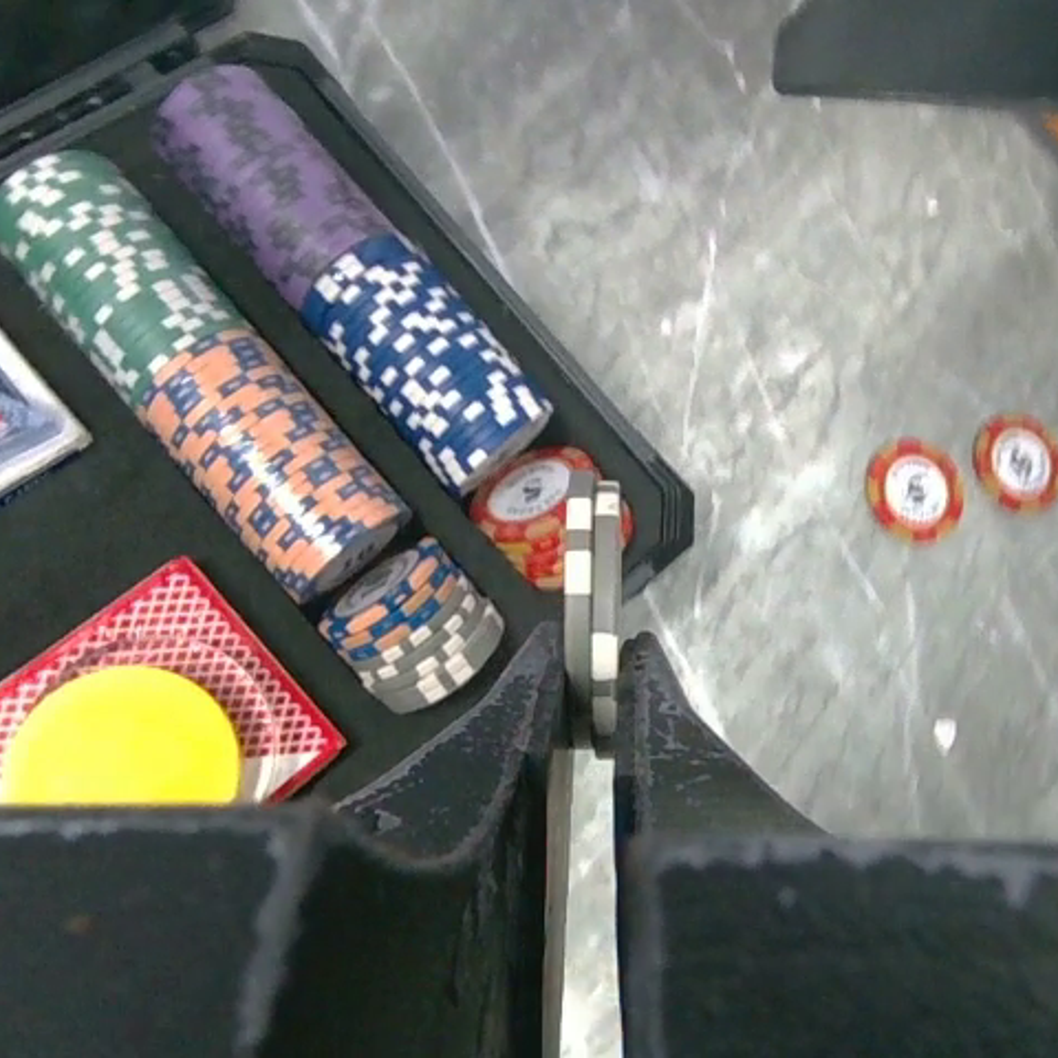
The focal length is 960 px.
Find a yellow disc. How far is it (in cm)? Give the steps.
Location: (122, 739)
Edges: (15, 737), (235, 733)
Apparent span = sqrt((235 - 15)^2 + (737 - 733)^2) = 220 px
Real span ≈ 4.7 cm
Distance = focal length * real span / apparent span = 960 * 4.7 / 220 = 20.5 cm
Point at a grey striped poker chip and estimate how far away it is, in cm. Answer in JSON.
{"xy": [609, 541], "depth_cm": 12.6}
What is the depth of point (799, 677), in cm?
33.7
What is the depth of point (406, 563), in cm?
25.9
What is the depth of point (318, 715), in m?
0.24
